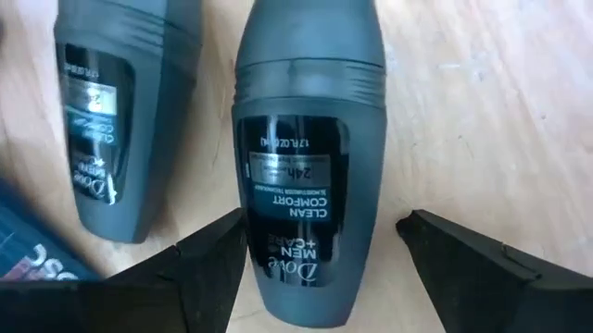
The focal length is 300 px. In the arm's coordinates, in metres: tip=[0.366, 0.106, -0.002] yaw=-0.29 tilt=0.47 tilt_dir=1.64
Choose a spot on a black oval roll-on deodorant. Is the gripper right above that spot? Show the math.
Black oval roll-on deodorant: at (310, 157)
Spot straight below the gripper: (327, 219)
Offset right in the picture ≈ -0.002 m
Offset up in the picture ≈ 0.019 m
Picture right, in the arm's axes = (cos(yaw), sin(yaw)) = (cos(-0.29), sin(-0.29)) = (0.958, -0.286)
Picture up, in the arm's axes = (-sin(yaw), cos(yaw)) = (0.286, 0.958)
Move = offset right × picture right + offset up × picture up = -0.002 × (0.958, -0.286) + 0.019 × (0.286, 0.958) = (0.004, 0.019) m
Goal = tip + move = (0.366, 0.106) + (0.004, 0.019) = (0.370, 0.125) m
Distance to move = √(0.004² + 0.019²) = 0.019 m
Lined up (within 0.02 m)? 0.019 < 0.02, so yes
